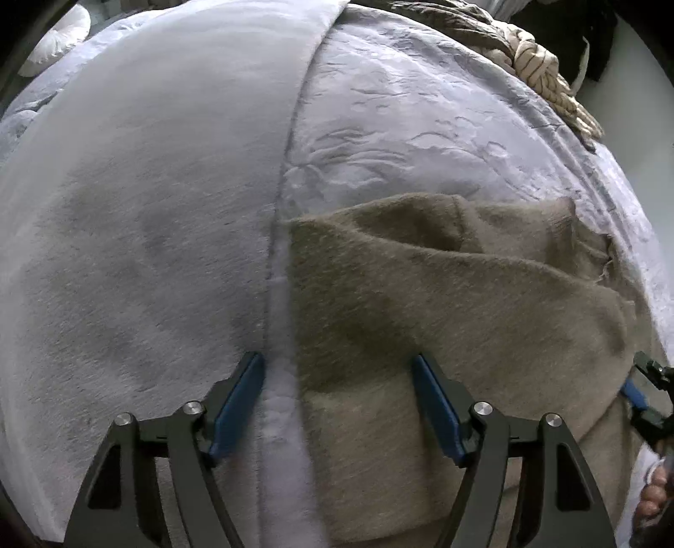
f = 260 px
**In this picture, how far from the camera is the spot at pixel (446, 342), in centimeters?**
Approximately 10.9cm.

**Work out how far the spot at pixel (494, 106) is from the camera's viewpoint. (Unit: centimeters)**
19.8cm.

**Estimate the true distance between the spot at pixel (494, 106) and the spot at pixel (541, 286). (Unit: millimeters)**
Somewhere around 223mm.

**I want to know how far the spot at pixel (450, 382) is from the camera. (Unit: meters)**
I'd estimate 0.086m.

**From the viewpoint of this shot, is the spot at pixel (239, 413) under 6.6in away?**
Yes.

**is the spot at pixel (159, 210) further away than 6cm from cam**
Yes.

